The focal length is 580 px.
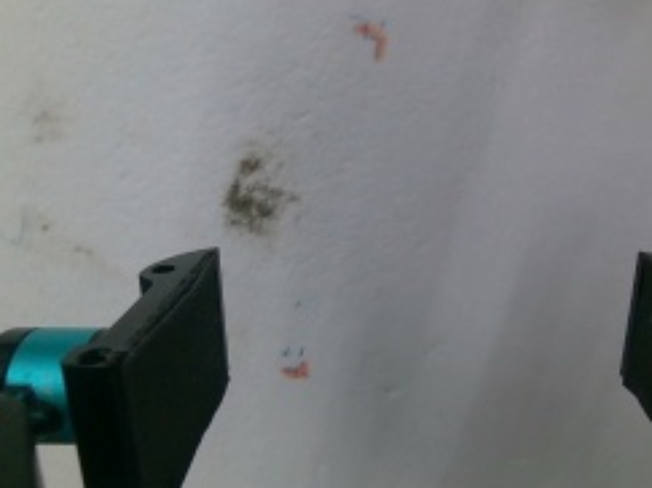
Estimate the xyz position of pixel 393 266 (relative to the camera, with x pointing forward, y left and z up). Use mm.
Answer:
(163, -19, -6)

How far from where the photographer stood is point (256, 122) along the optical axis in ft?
0.551

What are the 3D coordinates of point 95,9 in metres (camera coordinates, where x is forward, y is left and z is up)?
(0.177, 0.067, 0.069)

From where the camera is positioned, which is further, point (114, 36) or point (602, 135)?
point (114, 36)

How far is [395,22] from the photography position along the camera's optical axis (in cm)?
15.2

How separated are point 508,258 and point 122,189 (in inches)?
4.65

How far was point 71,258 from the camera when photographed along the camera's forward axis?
196 millimetres

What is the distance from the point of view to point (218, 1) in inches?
6.48

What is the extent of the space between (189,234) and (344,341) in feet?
0.188

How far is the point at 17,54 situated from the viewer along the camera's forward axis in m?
0.188

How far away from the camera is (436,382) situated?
0.165 m

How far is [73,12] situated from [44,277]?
0.085 metres

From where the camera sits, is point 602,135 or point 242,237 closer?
point 602,135

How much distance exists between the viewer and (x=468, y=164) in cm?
15.2

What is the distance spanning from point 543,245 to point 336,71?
72 millimetres

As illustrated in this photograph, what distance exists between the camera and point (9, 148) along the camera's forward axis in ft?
0.641

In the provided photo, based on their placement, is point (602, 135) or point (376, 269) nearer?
point (602, 135)

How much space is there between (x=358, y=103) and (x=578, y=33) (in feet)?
0.190

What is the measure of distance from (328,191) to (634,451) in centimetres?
11.1

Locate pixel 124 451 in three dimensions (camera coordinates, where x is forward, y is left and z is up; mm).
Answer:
(70, 24, -25)

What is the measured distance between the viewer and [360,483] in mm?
179
